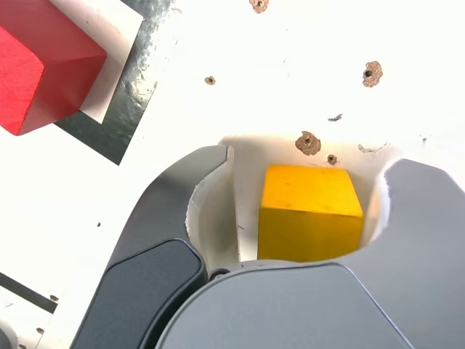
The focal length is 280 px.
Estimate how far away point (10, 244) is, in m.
0.223
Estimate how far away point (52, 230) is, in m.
0.205
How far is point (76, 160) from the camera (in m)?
0.171
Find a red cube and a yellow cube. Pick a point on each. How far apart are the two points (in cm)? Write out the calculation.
Red cube: pixel (40, 65), depth ≈ 10.3 cm
Yellow cube: pixel (312, 211), depth ≈ 10.7 cm
Offset across the image ≈ 11.4 cm
Depth offset = 10.7 − 10.3 = 0.4 cm
Total distance = √(offset across the image² + depth offset²) = √(11.4² + 0.4²) = 11.4 cm
